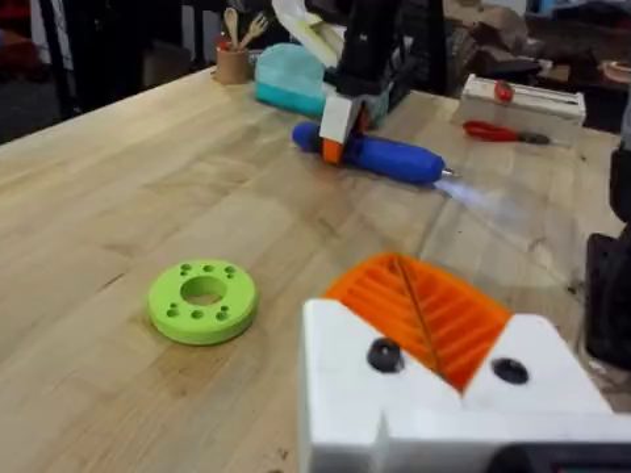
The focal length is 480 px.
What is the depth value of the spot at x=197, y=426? 30.7 centimetres
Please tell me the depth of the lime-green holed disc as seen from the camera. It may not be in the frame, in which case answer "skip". 39.4 centimetres
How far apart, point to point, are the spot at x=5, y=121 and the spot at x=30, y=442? 229.8 centimetres
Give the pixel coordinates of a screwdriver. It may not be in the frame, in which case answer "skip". x=389, y=157
